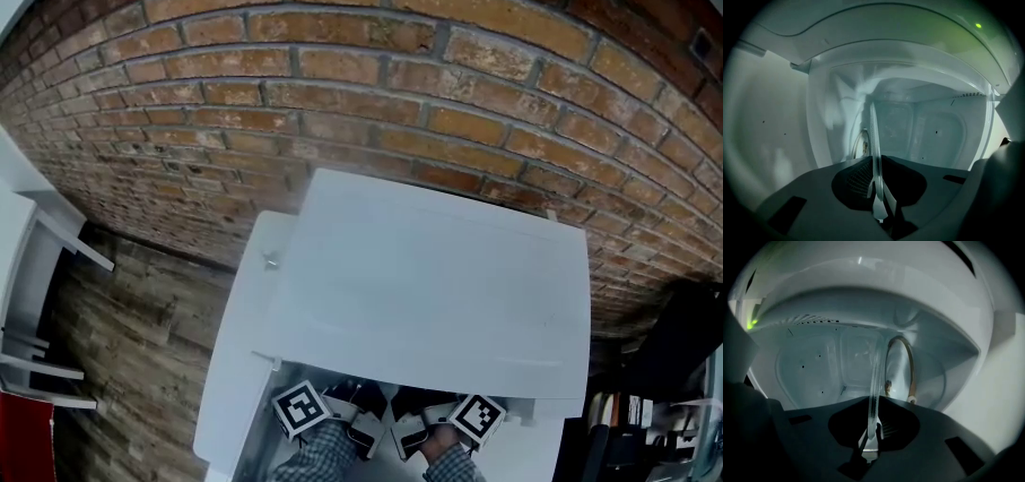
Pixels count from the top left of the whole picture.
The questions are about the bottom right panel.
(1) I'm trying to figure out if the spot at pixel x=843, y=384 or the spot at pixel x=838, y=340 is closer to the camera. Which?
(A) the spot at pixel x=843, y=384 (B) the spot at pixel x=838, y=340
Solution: (B) the spot at pixel x=838, y=340
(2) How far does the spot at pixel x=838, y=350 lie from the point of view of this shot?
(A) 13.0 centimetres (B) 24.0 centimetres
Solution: (B) 24.0 centimetres
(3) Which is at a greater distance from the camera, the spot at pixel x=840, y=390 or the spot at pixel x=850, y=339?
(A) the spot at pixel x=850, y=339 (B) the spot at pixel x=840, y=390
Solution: (B) the spot at pixel x=840, y=390
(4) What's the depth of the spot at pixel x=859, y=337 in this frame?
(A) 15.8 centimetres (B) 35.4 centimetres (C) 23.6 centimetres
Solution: (C) 23.6 centimetres
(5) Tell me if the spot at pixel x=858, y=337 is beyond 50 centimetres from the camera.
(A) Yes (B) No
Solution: (B) No
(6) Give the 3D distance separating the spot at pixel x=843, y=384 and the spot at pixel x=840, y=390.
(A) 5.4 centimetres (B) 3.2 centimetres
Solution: (B) 3.2 centimetres
